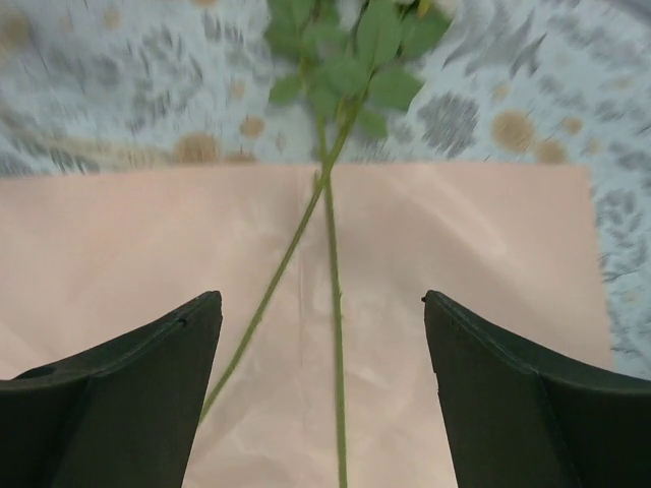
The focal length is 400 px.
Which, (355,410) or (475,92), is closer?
(355,410)

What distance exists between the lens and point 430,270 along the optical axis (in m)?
0.343

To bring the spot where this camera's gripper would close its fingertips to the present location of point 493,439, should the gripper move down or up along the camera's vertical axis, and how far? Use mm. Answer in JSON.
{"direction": "down", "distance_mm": 23}

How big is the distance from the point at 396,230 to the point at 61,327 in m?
0.287

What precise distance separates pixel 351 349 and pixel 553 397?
0.272 meters

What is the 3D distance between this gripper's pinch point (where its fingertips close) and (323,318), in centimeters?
18.7

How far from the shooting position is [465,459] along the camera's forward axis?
0.348ft

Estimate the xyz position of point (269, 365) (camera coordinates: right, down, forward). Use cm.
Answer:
(-4.6, 9.5, 32.4)

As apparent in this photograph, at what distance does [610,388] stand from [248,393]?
0.971 ft

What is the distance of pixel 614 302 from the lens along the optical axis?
34.6 centimetres

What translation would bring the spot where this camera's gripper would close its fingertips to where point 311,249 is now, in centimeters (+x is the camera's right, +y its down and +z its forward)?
(-1.1, -1.8, 19.1)

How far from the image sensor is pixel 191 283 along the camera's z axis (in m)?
0.331

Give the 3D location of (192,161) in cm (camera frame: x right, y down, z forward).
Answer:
(-11.7, -7.7, 35.0)

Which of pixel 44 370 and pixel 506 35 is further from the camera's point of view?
pixel 506 35

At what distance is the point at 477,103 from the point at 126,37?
33.2 cm

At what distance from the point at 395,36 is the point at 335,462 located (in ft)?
1.125

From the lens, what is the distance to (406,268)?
13.45 inches

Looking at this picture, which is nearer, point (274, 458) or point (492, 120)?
point (274, 458)

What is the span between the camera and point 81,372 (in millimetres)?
74

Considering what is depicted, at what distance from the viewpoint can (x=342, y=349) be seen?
32.9 centimetres

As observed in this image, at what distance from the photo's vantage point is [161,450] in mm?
95

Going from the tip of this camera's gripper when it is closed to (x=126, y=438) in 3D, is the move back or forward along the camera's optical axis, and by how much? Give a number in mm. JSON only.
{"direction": "back", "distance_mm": 70}

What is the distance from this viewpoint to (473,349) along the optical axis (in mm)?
99

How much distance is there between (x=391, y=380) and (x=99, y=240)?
27.0 centimetres

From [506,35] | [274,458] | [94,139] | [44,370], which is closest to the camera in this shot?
[44,370]

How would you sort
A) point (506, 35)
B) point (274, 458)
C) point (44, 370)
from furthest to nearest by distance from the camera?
1. point (506, 35)
2. point (274, 458)
3. point (44, 370)

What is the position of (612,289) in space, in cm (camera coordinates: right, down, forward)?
(25.3, 3.6, 34.8)
